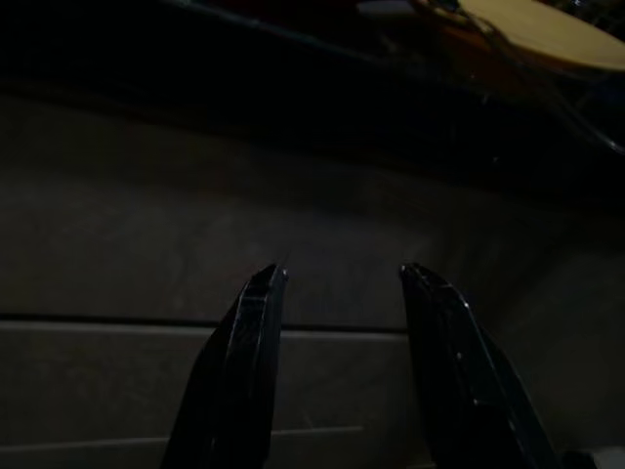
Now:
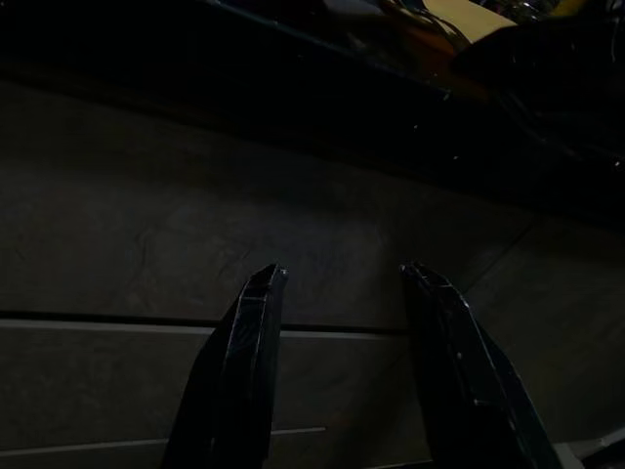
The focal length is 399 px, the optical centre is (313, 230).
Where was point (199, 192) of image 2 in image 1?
[238, 201]
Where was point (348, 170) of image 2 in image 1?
[384, 174]
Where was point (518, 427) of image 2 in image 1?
on the gripper
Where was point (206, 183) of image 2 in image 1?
[245, 191]
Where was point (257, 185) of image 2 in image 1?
[294, 192]
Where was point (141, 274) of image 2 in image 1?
[184, 279]
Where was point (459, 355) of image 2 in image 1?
on the gripper
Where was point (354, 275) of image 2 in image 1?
[392, 276]
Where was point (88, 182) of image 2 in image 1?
[134, 194]
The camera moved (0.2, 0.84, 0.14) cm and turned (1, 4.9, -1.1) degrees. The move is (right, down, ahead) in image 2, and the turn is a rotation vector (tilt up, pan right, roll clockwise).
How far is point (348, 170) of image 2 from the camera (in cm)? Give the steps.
Same point in image 1: (384, 174)
Lens distortion: small
Corrected for the turn = (384, 174) rotated by (-1, -4.9, 1.1) degrees = (350, 183)
Shift in y = 183 - 170 = 13 px
Pixels from centre = 183 - 230 = -47 px
Depth = (focal length · move down - pixels from centre · move ahead) / shift = (399 · 0.84 - (-47) · 0.14) / 13 = (335.16 - (-6.58)) / 13 = 341.74 / 13 = 26.3 cm
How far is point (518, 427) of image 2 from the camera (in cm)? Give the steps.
Same point in image 1: it moves with the camera, so can't triangulate
Depth by eye ≈ 6.2 cm
